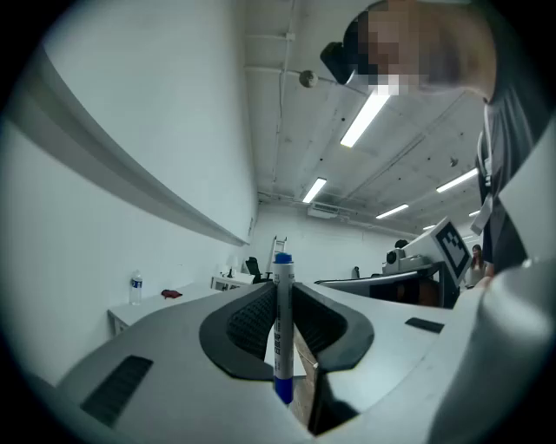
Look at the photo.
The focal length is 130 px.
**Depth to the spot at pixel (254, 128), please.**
1.84 m

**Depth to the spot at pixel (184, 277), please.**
1.03 m

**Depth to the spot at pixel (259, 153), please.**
2.39 m

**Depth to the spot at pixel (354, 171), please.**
2.63 m

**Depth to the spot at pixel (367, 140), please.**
1.82 m

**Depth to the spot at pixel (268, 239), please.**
4.28 m

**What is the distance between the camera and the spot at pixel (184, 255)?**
1.02 m

